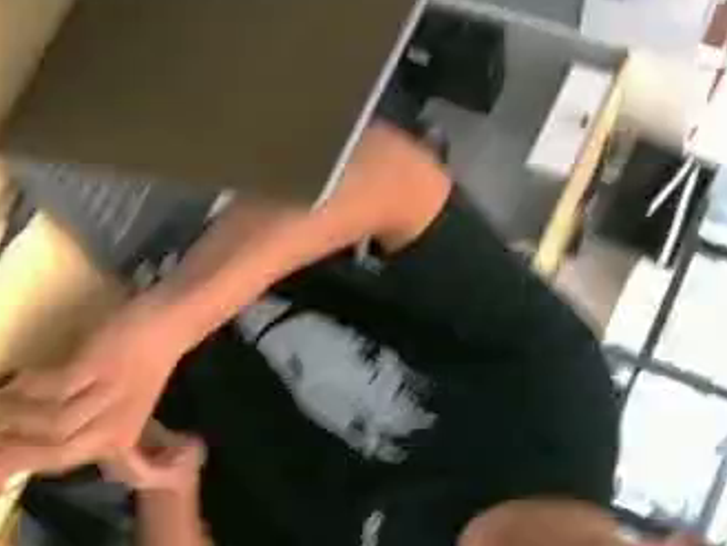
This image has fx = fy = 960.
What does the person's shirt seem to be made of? Fabric
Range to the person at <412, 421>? 38.4 inches
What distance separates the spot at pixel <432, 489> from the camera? 38.0 inches
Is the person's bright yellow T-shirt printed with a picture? The T-shirt has a pale grey print, but it is black, not yellow.
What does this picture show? A blurry, tilted view of a person in a dark printed T-shirt reaching with their arm across a cluttered indoor space, with a large brown panel at the top left.
